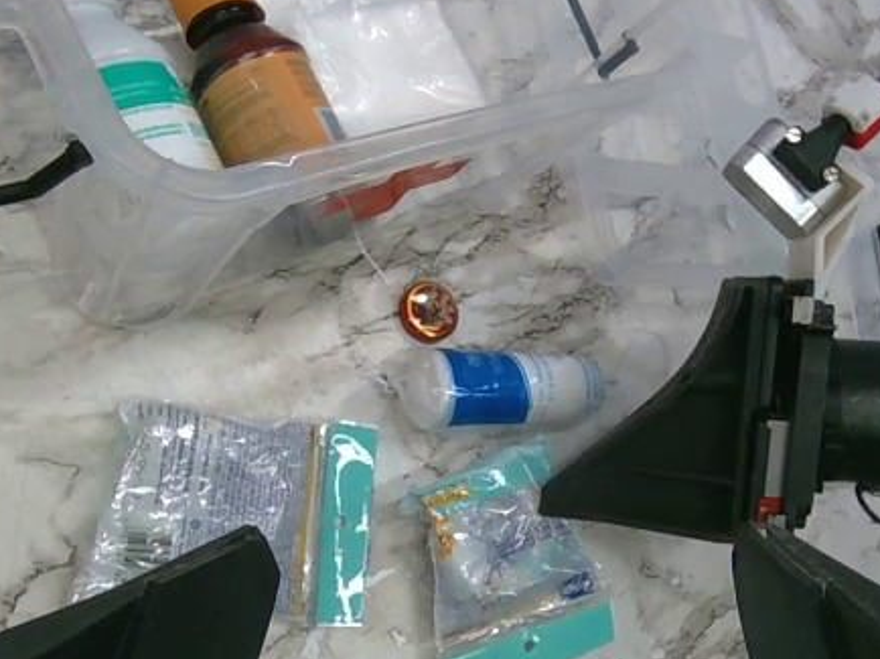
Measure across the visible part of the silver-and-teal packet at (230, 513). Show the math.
Real span ≈ 9.3 cm
Edge pixels: (108, 501), (370, 528)
Span in the image = √((370 − 108)² + (528 − 501)²) = 263 px
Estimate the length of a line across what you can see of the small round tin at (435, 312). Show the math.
Real span ≈ 2.6 cm
Edge pixels: (398, 312), (457, 312)
Span in the image = 457 − 398 = 59 px
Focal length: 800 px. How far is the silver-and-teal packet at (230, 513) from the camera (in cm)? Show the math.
Depth = focal length × real span / span in the image = 800 × 9.3 / 263 = 28.3 cm
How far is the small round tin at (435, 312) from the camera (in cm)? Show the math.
Depth = focal length × real span / span in the image = 800 × 2.6 / 59 = 35.3 cm
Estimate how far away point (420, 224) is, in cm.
35.1
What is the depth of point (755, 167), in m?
0.288
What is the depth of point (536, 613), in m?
0.338
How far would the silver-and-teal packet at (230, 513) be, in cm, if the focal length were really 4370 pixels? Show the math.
Depth = focal length × real span / span in the image = 4370 × 9.3 / 263 = 154.5 cm
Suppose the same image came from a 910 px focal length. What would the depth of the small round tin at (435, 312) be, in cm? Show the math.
Depth = focal length × real span / span in the image = 910 × 2.6 / 59 = 40.1 cm
